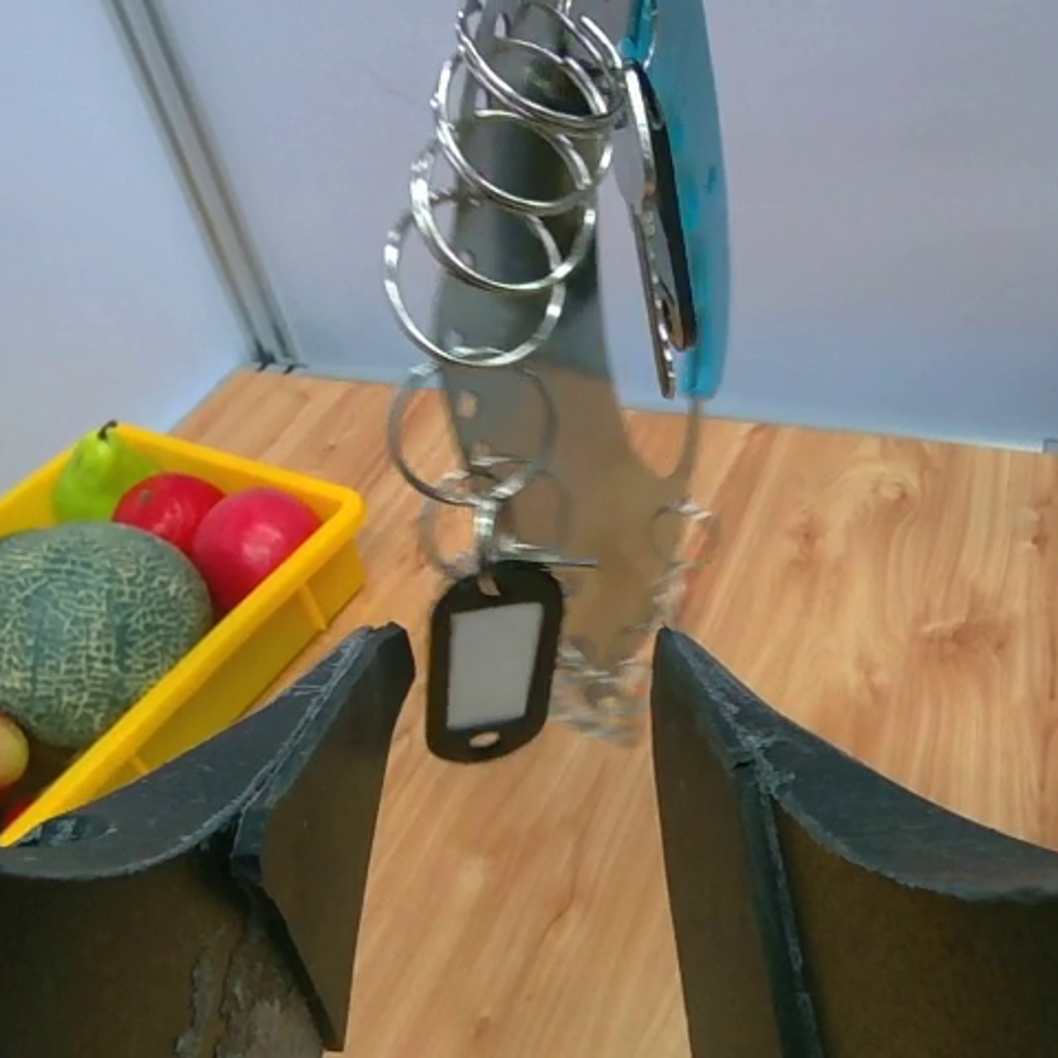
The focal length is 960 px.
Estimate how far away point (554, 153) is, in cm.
13.5
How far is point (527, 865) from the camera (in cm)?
42.0
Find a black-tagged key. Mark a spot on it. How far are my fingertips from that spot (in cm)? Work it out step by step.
Where the fingertips would meet: pixel (517, 650), depth ≈ 14.9 cm
Black-tagged key: pixel (499, 607), depth ≈ 15.1 cm
Ahead = object depth − fingertip depth = 15.1 − 14.9 = 0.2 cm
Right of the fingertips ≈ -0.3 cm
Down from the fingertips ≈ -0.6 cm
Distance = √(ahead² + right² + down²) = √(0.2² + (-0.3)² + (-0.6)²) = 0.7 cm
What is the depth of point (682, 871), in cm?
11.7
